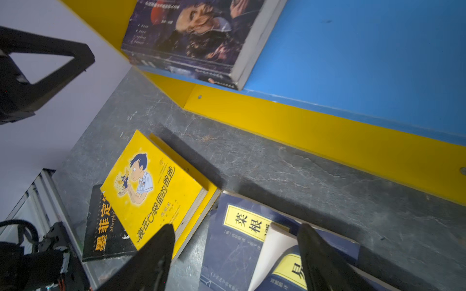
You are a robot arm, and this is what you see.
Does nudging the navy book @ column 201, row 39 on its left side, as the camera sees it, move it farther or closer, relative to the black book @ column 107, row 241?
farther
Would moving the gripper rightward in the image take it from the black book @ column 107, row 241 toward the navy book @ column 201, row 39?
yes
